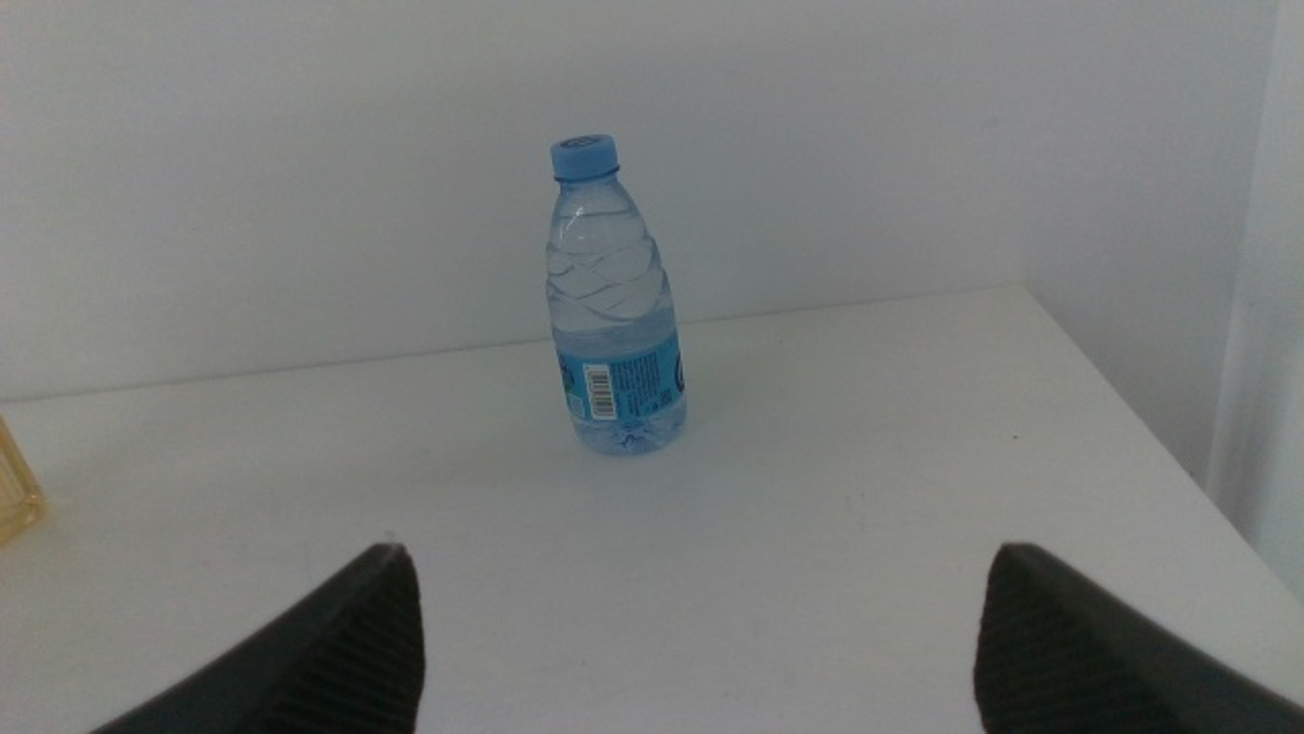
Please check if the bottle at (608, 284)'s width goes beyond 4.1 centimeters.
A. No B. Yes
B. Yes
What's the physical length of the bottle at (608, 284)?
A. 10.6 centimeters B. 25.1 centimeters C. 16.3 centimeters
C. 16.3 centimeters
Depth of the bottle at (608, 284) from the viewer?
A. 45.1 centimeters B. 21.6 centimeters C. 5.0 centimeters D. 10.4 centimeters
A. 45.1 centimeters
